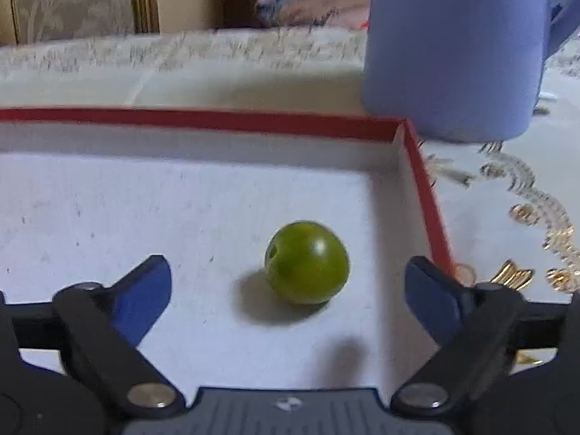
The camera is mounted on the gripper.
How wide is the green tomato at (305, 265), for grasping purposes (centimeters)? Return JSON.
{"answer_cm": 3.3}
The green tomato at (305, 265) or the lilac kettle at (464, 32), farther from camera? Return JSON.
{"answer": "lilac kettle"}
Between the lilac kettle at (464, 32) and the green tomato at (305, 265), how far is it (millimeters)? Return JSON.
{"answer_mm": 208}
